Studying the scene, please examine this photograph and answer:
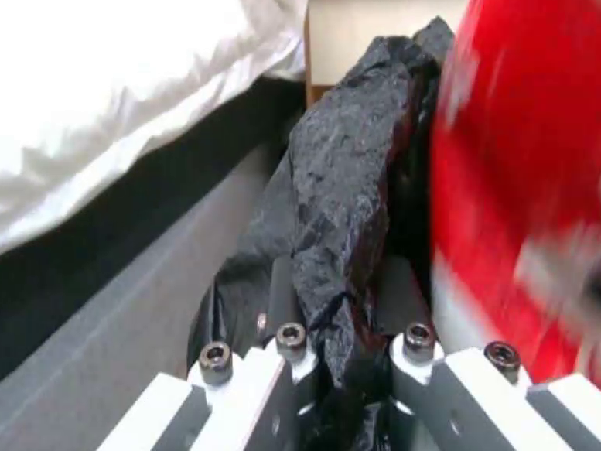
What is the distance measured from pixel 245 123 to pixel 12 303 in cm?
48.3

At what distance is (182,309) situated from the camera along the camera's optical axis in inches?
24.85

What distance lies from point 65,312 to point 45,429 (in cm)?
9.8

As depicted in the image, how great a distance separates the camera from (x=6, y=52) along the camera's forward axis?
0.323 metres

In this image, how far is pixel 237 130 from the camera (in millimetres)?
750

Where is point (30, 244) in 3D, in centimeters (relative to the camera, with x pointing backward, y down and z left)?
(-38.9, 1.4, 27.8)

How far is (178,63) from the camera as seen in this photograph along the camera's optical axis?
0.500 metres

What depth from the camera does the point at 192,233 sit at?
650 mm

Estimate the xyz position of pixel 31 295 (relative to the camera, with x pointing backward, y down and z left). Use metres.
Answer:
(-0.399, 0.056, 0.286)

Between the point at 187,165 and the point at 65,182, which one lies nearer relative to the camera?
the point at 65,182

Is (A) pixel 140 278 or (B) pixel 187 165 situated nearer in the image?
(A) pixel 140 278

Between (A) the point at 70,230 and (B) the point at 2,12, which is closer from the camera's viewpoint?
(B) the point at 2,12

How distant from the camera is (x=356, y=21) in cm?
76.9

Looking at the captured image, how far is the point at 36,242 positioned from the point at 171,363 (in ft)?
0.876

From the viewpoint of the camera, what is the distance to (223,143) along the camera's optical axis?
2.333 feet

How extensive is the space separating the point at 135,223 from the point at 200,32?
0.720ft

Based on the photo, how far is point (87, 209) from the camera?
44.8 centimetres

